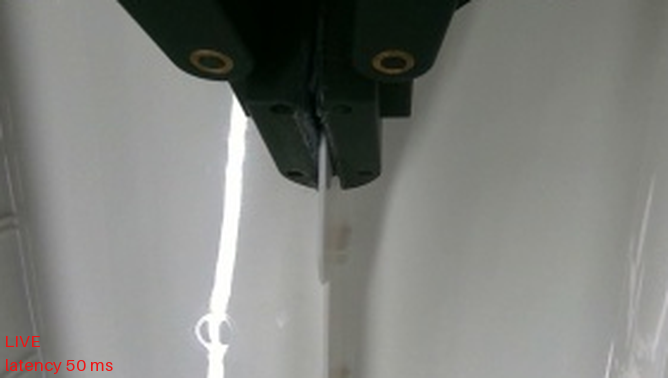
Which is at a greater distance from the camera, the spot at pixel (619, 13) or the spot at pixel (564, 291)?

The spot at pixel (564, 291)

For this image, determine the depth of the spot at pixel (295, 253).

19.4 centimetres

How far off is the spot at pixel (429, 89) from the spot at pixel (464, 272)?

6.8 centimetres

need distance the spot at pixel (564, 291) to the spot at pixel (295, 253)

9.9 centimetres

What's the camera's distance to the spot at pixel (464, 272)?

18.6 centimetres

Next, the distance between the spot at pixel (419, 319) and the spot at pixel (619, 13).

12.6 centimetres

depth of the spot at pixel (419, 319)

19.3 centimetres

